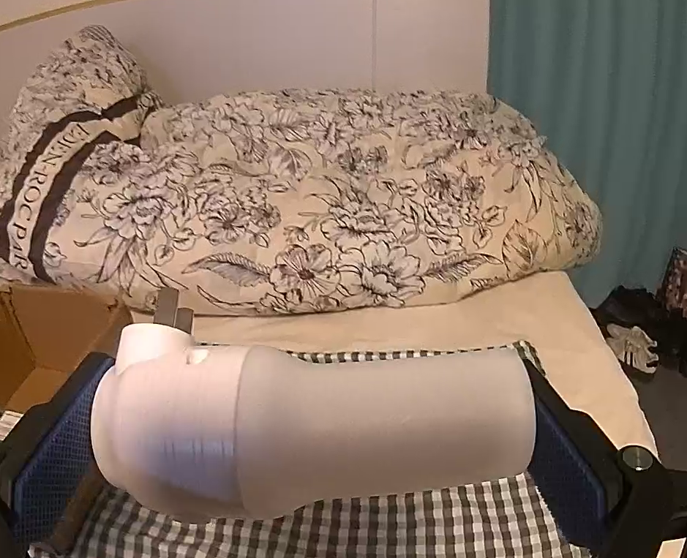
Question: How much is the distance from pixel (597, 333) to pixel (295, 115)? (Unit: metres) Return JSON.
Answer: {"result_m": 0.68}

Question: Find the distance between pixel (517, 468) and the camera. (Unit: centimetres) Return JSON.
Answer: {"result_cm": 10}

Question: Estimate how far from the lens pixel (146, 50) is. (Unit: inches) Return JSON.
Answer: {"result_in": 47}

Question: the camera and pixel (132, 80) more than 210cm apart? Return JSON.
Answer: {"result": false}

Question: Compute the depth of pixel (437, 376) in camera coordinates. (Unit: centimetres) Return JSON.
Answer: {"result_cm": 10}

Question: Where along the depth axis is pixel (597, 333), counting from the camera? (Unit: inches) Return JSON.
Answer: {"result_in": 24}

